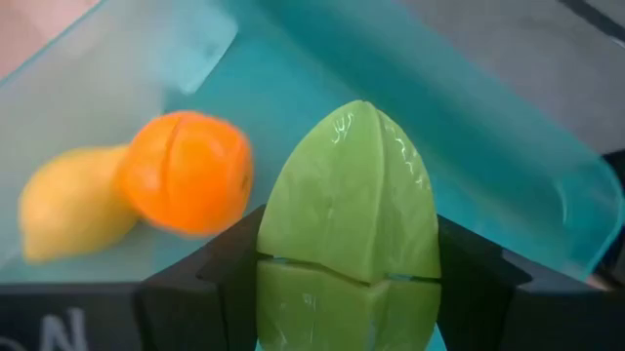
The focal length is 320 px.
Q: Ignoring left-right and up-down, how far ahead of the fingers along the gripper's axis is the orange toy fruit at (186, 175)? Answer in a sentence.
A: The axial distance from the jaws to the orange toy fruit at (186, 175) is 0.7 inches.
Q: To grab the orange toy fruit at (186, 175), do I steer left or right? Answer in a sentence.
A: The lateral correction needed for the orange toy fruit at (186, 175) is to the left.
